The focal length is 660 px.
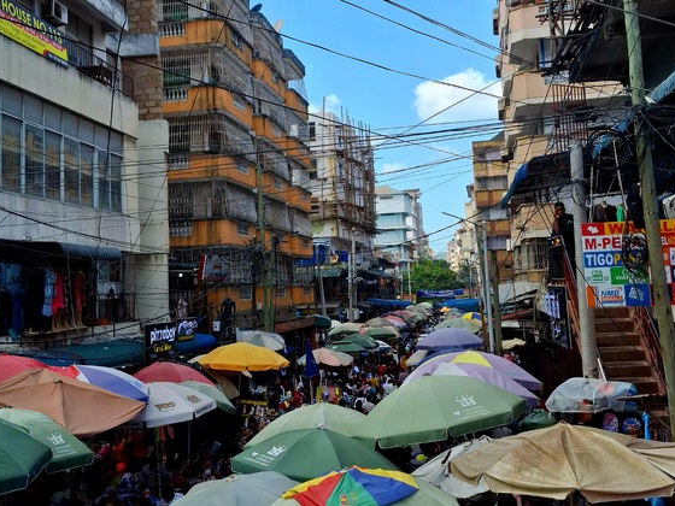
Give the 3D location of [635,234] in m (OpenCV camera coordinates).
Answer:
(4.75, -0.30, 10.90)

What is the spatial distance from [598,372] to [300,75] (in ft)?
123

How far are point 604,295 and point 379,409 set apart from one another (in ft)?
13.0

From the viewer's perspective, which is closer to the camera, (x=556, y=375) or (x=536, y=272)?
(x=556, y=375)

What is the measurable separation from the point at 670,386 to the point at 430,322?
4554cm

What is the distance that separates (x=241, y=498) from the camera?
6.58 m

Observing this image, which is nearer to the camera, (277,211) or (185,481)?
(185,481)

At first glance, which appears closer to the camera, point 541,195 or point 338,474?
point 338,474

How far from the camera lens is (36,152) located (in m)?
17.3

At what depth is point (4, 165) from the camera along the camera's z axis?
15.9m

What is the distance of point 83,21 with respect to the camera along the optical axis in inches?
822

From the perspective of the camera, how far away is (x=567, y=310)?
16678 millimetres

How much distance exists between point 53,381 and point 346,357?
13264mm

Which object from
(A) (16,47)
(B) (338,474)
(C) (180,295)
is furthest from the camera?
(C) (180,295)

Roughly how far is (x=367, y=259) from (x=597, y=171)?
49.2 meters

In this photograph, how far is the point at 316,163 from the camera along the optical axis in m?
60.7

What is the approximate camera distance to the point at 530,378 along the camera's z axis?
14659 millimetres

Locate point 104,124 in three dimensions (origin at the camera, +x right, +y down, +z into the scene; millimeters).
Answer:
(-7371, -4058, 20475)

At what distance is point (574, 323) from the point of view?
16.4m

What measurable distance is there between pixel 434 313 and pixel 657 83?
46010 mm

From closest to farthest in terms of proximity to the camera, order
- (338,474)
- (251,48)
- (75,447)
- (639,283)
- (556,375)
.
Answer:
1. (338,474)
2. (75,447)
3. (639,283)
4. (556,375)
5. (251,48)

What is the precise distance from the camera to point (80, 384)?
1085 cm

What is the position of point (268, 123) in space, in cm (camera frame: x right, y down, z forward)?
(-393, -732, 3717)
